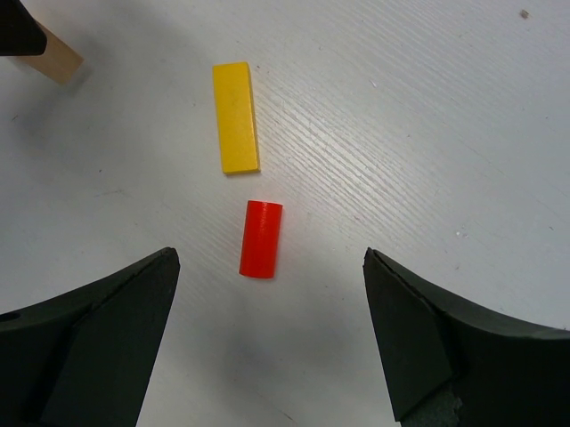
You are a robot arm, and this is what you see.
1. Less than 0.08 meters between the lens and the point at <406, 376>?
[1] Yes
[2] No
2
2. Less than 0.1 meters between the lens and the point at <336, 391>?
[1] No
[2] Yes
1
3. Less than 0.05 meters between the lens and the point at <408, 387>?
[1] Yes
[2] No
2
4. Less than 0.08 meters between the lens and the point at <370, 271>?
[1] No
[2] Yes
1
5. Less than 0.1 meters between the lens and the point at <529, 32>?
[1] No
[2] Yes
1
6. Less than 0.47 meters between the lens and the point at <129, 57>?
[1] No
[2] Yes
2
